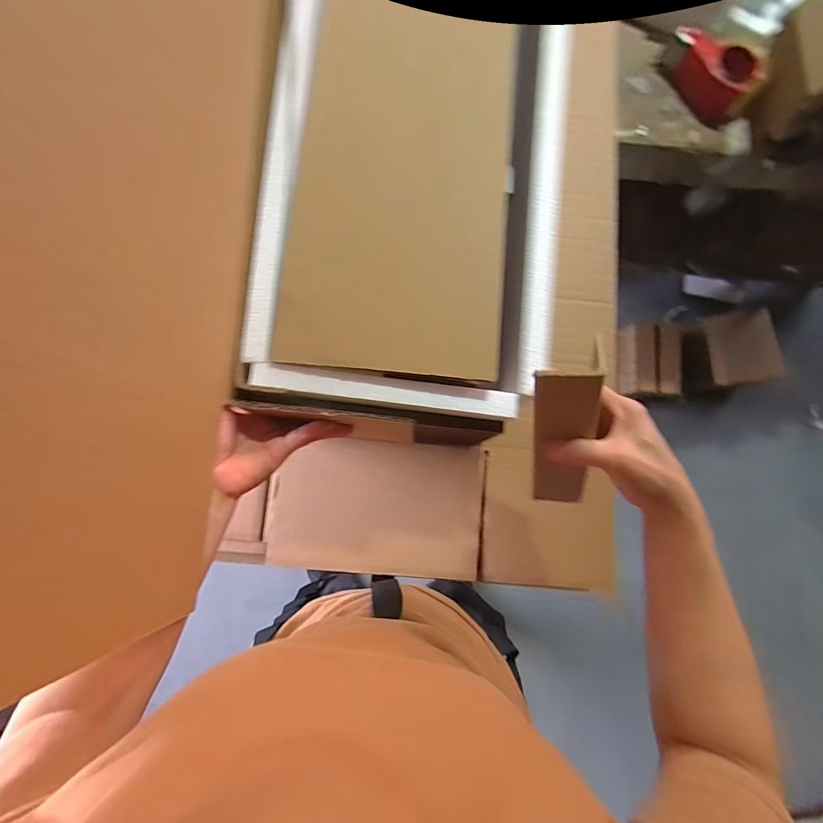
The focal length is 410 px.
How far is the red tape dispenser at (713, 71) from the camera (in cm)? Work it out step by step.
Edge pixels: (674, 34), (765, 79)
Real size: about 17.1 cm
Apparent size = sqrt((765 - 674)^2 + (79 - 34)^2) = 102 px
Distance from the camera = focal length * real size / apparent size = 410 * 17.1 / 102 = 68.7 cm
